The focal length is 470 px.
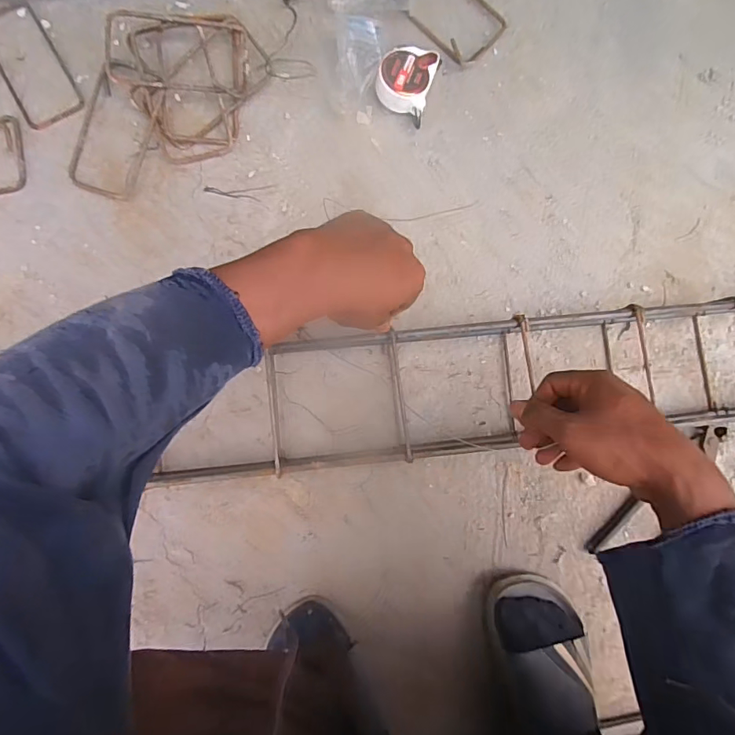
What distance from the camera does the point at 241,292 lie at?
0.957ft

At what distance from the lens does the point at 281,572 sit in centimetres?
53.9

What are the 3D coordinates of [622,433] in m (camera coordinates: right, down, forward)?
(0.184, 0.048, 0.330)

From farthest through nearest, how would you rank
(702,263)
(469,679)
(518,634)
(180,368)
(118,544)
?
(702,263) → (469,679) → (518,634) → (180,368) → (118,544)

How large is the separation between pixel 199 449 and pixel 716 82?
0.81 metres

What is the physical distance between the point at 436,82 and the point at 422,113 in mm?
56

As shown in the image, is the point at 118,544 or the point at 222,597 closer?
the point at 118,544

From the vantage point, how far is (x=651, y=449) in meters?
0.32

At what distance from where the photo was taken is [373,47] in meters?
0.53

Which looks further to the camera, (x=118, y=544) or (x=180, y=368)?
(x=180, y=368)

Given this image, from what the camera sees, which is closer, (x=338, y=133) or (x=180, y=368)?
(x=180, y=368)

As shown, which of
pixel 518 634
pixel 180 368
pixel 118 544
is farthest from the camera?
pixel 518 634

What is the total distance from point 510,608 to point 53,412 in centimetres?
47.7

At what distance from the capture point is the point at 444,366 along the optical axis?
0.56 m

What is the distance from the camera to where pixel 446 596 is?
0.54 metres

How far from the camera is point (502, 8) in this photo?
0.60 m

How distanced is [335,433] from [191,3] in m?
0.55

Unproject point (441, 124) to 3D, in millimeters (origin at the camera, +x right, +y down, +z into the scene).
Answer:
(93, -302, 577)

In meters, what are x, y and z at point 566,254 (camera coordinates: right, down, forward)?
(0.252, -0.141, 0.580)

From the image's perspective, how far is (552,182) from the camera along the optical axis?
587 millimetres

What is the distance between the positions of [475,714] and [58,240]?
722 mm

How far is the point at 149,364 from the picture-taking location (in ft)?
0.86

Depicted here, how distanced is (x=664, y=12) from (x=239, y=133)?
584 millimetres
